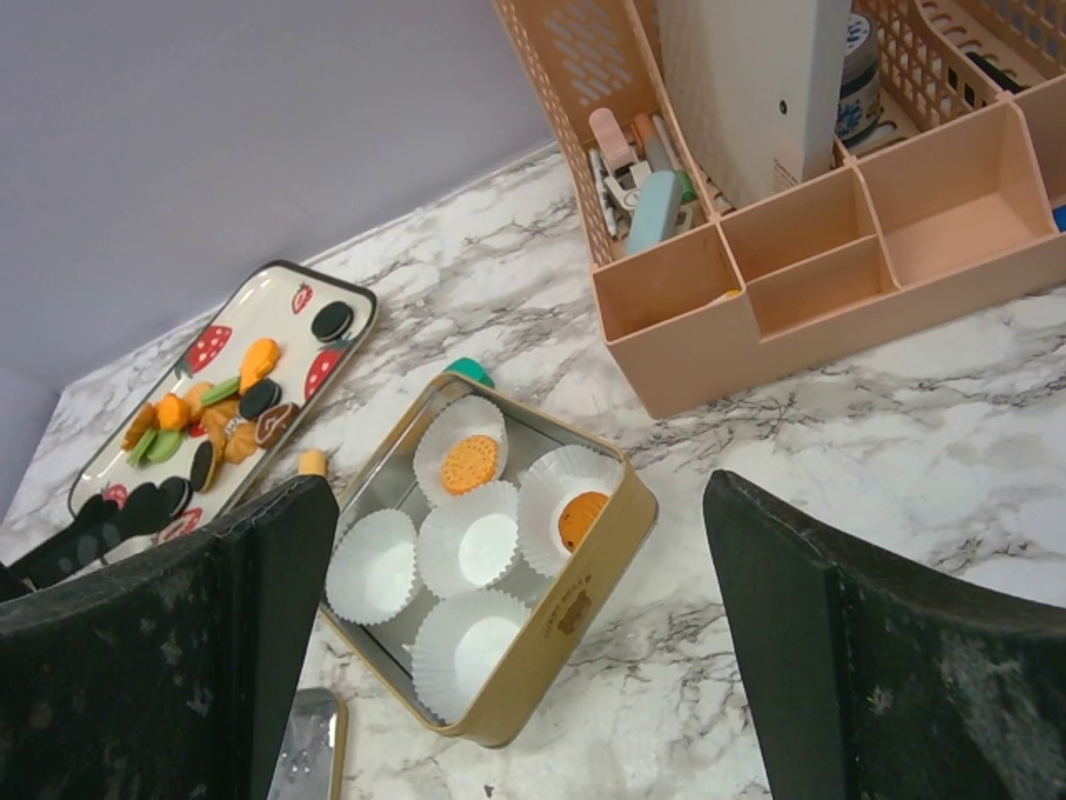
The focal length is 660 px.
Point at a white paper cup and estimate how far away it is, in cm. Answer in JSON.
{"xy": [463, 637], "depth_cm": 40.8}
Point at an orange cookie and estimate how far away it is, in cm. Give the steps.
Location: (468, 467)
Edges: (442, 477), (499, 449)
Span in pixels = √((499 − 442)² + (477 − 449)²) = 64 px
Physical span ≈ 4.8 cm
Depth = focal length × physical span / span in pixels = 660 × 4.8 / 64 = 49.5 cm
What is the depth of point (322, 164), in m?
0.685
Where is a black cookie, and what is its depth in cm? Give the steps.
Location: (335, 317)
Edges: (316, 337), (347, 306)
Span in pixels = √((347 − 316)² + (337 − 306)²) = 44 px
Physical span ≈ 4.5 cm
Depth = focal length × physical span / span in pixels = 660 × 4.5 / 44 = 67.5 cm
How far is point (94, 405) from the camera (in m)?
0.825
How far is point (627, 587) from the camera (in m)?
0.389
